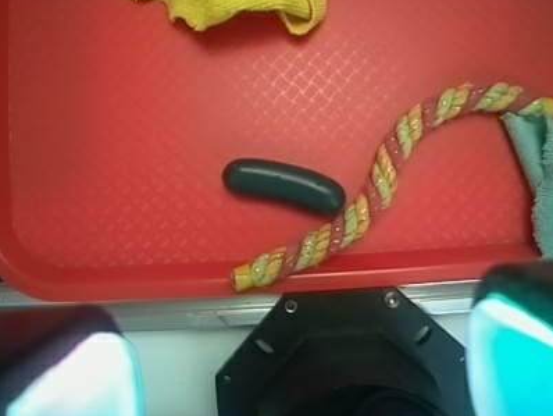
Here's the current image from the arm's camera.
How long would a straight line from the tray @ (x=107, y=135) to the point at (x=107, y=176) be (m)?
roughly 0.027 m
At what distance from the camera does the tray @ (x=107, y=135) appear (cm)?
Depth: 31.4 cm.
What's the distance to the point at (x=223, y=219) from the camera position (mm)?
The point at (x=223, y=219) sits about 310 mm away.
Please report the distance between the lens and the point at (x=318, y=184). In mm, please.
I'd say 290 mm.
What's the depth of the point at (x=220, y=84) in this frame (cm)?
Somewhere near 30.9 cm.
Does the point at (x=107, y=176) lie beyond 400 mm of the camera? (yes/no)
No.
